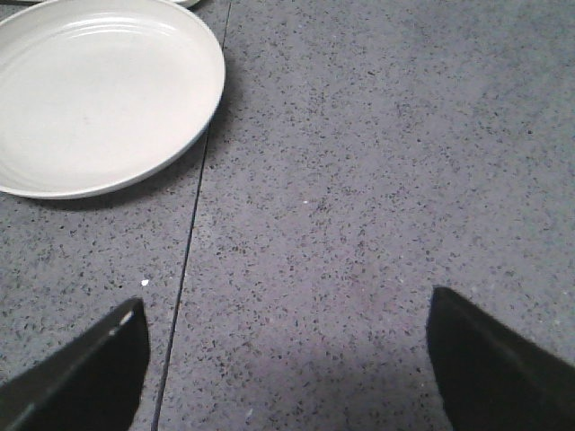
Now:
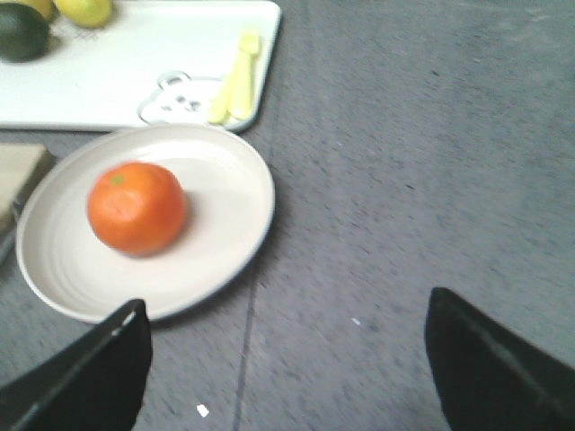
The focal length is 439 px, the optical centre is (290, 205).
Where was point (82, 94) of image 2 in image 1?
out of view
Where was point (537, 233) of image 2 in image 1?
[493, 122]
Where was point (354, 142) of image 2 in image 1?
[315, 24]
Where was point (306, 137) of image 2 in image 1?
[264, 17]
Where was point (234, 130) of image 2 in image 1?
[184, 4]
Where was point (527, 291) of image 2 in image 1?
[477, 176]
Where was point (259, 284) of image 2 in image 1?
[207, 166]
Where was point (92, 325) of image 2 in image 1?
[27, 203]
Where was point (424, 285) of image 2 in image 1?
[377, 170]
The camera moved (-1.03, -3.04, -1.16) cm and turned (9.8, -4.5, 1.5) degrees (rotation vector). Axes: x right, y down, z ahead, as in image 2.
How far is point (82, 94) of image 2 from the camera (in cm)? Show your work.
Same point in image 1: out of view, so can't triangulate
Depth by eye ≈ 49.4 cm
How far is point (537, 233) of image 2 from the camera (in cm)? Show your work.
Same point in image 1: (493, 122)
Lens distortion: small
Without the rotation = (493, 122) rotated by (-9.8, 4.5, -1.5) degrees = (531, 190)
Shift in y = 190 - 233 = -43 px
Pixels from centre = 190 - 205 = -15 px
Depth = (focal length · move down - pixels from centre · move ahead) / shift = (439 · (-3.04) - (-15) · (-1.16)) / (-43) = (-1334.56 - 17.4) / (-43) = -1351.96 / (-43) = 31.4 cm
